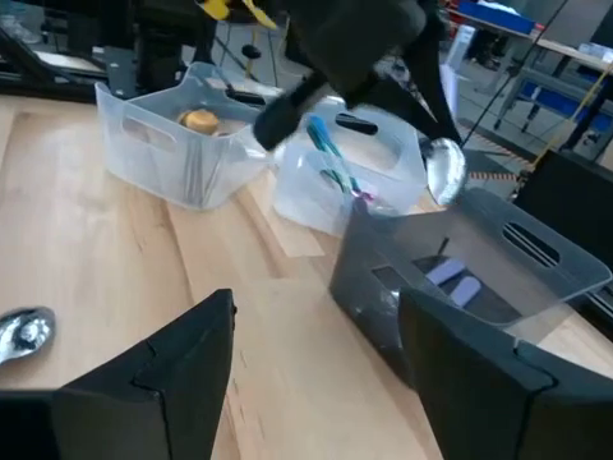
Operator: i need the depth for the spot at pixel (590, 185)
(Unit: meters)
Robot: 2.089 meters.
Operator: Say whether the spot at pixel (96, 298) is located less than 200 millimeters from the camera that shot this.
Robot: No.
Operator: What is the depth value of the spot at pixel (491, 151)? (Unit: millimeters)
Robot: 3861 millimeters.
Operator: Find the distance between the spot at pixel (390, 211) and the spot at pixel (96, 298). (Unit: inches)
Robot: 9.9 inches.
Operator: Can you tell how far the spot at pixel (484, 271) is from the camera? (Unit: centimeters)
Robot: 43.0 centimeters.
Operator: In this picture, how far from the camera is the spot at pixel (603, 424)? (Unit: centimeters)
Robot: 5.0 centimeters.
